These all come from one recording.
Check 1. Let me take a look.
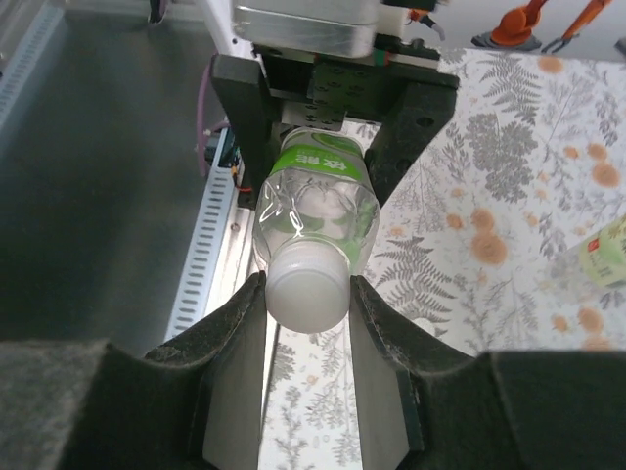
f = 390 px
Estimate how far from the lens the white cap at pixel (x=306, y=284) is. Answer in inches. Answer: 5.4
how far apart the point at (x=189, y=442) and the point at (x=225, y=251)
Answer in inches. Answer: 17.7
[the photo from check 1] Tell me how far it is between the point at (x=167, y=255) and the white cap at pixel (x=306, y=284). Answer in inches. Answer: 16.1
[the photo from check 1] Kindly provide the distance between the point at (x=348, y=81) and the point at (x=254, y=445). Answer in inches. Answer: 5.6
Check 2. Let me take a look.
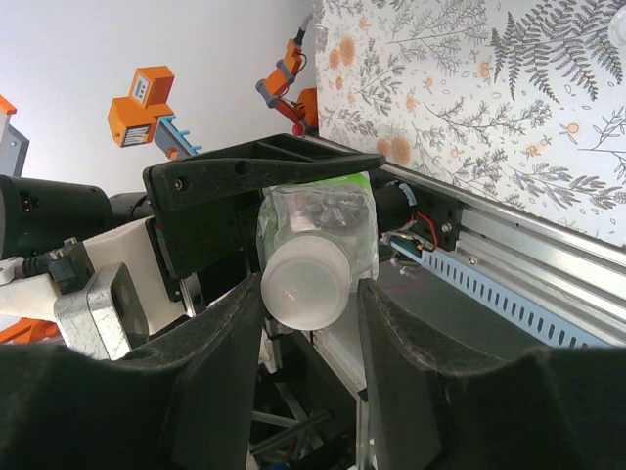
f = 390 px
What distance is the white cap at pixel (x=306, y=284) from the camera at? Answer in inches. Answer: 5.5
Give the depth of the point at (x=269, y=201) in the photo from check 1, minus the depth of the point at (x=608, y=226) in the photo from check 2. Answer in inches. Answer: -5.9
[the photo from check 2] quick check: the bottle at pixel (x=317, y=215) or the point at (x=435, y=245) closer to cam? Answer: bottle at pixel (x=317, y=215)
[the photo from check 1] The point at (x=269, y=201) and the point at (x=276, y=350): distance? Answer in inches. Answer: 12.5
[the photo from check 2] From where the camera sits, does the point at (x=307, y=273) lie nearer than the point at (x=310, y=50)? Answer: yes
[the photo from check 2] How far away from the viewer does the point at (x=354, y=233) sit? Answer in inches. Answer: 6.7
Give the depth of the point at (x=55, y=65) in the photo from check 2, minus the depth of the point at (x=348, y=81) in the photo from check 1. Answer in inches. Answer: 15.0
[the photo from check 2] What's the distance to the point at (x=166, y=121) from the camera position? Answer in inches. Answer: 25.6
